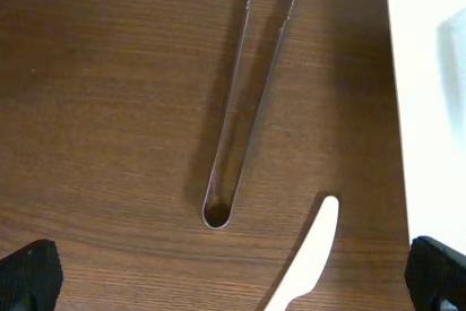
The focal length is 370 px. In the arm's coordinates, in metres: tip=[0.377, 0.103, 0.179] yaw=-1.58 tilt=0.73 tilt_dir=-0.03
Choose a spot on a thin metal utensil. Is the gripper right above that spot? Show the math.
Thin metal utensil: pixel (216, 206)
Going straight down, the gripper lands at: (228, 241)
Offset right in the picture ~ -0.010 m
Offset up in the picture ~ 0.026 m
Picture right, in the arm's axes = (cos(yaw), sin(yaw)) = (cos(-1.58), sin(-1.58)) = (-0.009, -1.000)
Picture up, in the arm's axes = (-sin(yaw), cos(yaw)) = (1.000, -0.009)
Move = offset right * picture right + offset up * picture up = -0.010 * (-0.009, -1.000) + 0.026 * (1.000, -0.009) = (0.026, 0.010) m
Goal = tip + move = (0.377, 0.103) + (0.026, 0.010) = (0.403, 0.113) m
Distance to move = sqrt(0.026**2 + 0.010**2) = 0.028 m
Lined up (within 0.02 m)? 0.028 >= 0.02, so no
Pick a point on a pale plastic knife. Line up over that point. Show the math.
Pale plastic knife: pixel (301, 276)
Going straight down, the gripper lands at: (228, 241)
Offset right in the picture ~ 0.054 m
Offset up in the picture ~ -0.025 m
Picture right, in the arm's axes = (cos(yaw), sin(yaw)) = (cos(-1.58), sin(-1.58)) = (-0.009, -1.000)
Picture up, in the arm's axes = (-sin(yaw), cos(yaw)) = (1.000, -0.009)
Move = offset right * picture right + offset up * picture up = 0.054 * (-0.009, -1.000) + (-0.025) * (1.000, -0.009) = (-0.025, -0.054) m
Goal = tip + move = (0.377, 0.103) + (-0.025, -0.054) = (0.352, 0.049) m
Distance to move = sqrt((-0.025)**2 + (-0.054)**2) = 0.060 m
Lined up to begin with (within 0.02 m)? 0.060 >= 0.02, so no
